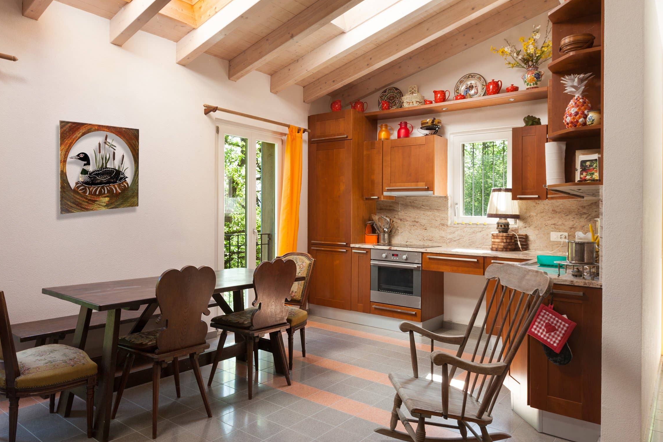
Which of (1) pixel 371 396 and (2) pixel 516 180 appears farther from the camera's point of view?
(2) pixel 516 180

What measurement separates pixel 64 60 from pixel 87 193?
103cm

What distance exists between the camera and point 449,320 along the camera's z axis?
5446 millimetres

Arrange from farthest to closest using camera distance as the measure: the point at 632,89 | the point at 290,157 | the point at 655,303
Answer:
the point at 290,157
the point at 655,303
the point at 632,89

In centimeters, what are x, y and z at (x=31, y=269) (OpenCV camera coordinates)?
(-217, 35, 328)

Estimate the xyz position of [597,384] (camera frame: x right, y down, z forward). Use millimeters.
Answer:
(1427, 879, 2620)

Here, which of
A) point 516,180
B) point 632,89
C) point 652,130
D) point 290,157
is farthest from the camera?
point 290,157

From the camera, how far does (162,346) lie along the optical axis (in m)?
2.67

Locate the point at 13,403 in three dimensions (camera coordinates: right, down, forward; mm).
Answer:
(-1632, 936, 2331)

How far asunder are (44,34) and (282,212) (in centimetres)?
288

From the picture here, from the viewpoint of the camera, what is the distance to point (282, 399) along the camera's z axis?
3.22 metres

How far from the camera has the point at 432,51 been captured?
5.33 metres

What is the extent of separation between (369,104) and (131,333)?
4127mm

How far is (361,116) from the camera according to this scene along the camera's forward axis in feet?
18.7

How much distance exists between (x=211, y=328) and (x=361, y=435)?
2437mm

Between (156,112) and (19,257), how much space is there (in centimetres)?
166

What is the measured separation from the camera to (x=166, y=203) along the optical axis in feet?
13.9

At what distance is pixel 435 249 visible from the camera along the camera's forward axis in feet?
16.2

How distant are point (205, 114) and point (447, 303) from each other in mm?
3372

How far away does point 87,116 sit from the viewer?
142 inches

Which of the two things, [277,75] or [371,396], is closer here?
[371,396]

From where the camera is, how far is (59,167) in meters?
3.43

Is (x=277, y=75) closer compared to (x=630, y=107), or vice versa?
(x=630, y=107)
